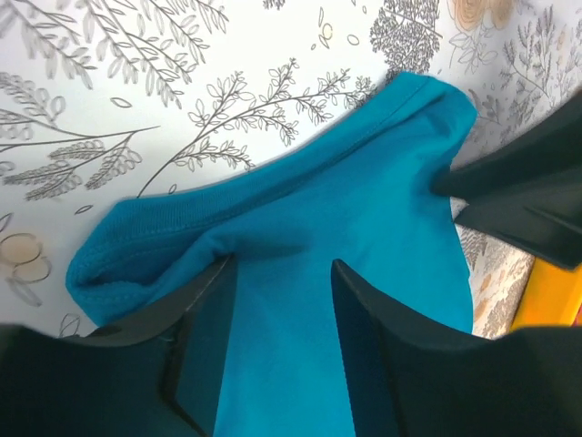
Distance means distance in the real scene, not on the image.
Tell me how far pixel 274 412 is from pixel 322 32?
180mm

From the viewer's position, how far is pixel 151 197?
0.417ft

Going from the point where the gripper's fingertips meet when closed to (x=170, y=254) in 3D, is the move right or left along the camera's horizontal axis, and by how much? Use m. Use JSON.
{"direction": "left", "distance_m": 0.040}

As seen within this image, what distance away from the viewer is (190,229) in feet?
0.43

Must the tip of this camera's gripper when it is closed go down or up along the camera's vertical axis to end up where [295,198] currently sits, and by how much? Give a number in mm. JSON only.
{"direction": "up", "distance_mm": 28}

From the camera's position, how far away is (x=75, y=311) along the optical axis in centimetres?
12.4

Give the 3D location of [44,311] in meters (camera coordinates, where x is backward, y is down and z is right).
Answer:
(-0.117, 0.030, -0.080)

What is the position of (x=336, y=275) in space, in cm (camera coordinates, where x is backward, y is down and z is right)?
(-13.0, 1.9, 1.9)

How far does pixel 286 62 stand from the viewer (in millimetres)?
143

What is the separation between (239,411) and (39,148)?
0.14 m

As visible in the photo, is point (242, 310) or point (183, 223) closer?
point (183, 223)

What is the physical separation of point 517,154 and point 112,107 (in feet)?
0.70

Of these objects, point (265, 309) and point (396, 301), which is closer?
point (396, 301)

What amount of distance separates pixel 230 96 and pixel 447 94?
14.0 cm

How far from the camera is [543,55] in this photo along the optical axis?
0.29m

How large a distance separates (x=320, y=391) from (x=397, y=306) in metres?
0.13

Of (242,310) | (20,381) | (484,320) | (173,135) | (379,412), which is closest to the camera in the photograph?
(20,381)

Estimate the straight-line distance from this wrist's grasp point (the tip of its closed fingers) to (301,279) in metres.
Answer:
0.02

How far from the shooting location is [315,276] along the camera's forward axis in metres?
0.17

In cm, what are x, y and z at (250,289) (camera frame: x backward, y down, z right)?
(-15.6, 3.0, -1.5)

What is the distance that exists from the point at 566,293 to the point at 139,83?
540 mm

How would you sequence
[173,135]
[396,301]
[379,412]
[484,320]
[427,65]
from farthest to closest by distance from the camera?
[484,320] > [427,65] > [173,135] > [396,301] > [379,412]

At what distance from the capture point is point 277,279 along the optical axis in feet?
0.53

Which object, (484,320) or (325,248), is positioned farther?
(484,320)

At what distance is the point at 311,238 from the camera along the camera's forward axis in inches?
6.43

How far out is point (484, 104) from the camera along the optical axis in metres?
0.25

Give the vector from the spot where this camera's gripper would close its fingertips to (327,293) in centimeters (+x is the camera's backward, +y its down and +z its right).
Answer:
(-3.2, 1.8, 2.4)
